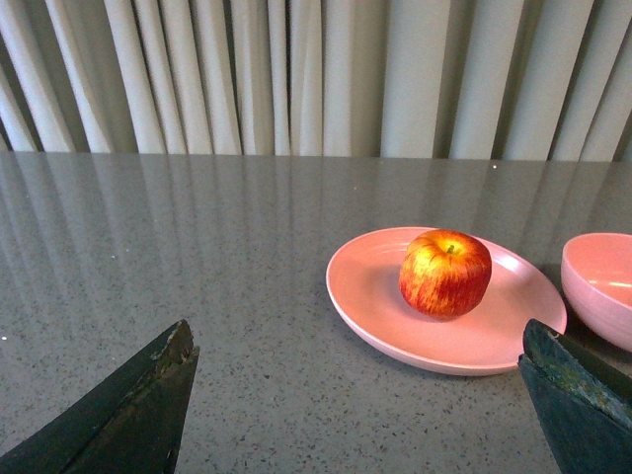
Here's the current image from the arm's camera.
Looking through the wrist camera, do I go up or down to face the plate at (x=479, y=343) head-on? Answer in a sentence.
In my own camera frame, to point at the plate I have to go down.
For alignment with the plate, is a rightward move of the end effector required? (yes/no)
Yes
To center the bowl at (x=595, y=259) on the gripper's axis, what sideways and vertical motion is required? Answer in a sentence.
To center the bowl at (x=595, y=259) on the tool axis, the gripper moves 25.0 cm right and 12.4 cm down.
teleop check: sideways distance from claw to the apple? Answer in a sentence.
The left/right displacement of the apple relative to the tool tip is 8.9 cm right.
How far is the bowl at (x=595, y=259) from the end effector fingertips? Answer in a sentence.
The distance separating the bowl from the fingertips is 35.9 cm.
